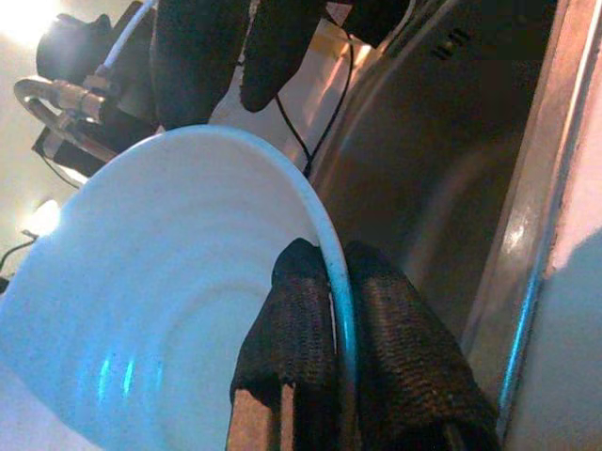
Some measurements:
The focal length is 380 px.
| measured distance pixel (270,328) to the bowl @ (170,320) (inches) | 4.6 |
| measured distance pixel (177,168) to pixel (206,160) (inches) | 0.7 |
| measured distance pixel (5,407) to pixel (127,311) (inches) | 2.2 |
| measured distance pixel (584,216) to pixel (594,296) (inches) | 1.1 |
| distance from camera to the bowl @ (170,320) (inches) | 6.6 |
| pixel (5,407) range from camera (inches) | 6.0 |
